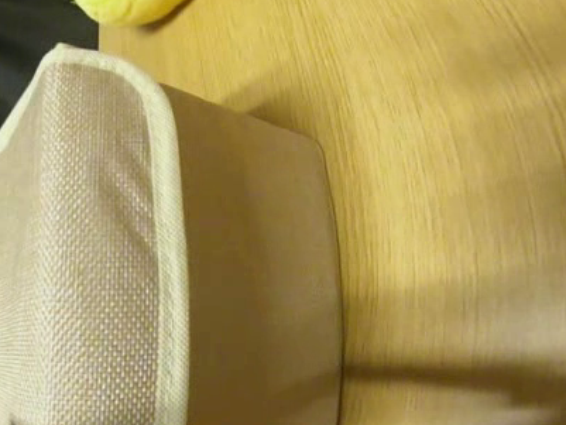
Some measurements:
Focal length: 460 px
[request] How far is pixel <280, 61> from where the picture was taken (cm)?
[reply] Approximately 35.2cm
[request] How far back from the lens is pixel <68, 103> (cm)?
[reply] Approximately 15.2cm
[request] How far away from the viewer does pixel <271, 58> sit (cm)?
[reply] Approximately 35.7cm
